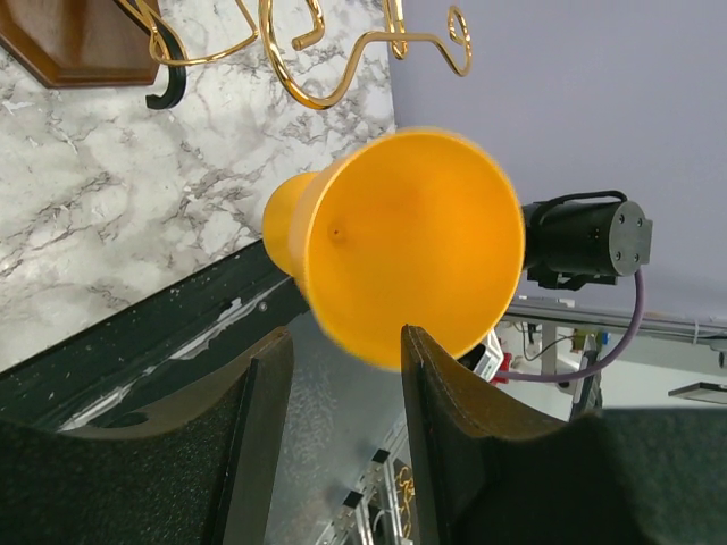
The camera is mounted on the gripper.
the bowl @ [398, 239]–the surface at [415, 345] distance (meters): 0.109
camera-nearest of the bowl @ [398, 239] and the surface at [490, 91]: bowl @ [398, 239]
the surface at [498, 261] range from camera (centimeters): 17.7
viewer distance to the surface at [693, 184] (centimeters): 68.5
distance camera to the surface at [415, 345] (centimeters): 12.0
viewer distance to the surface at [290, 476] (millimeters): 643
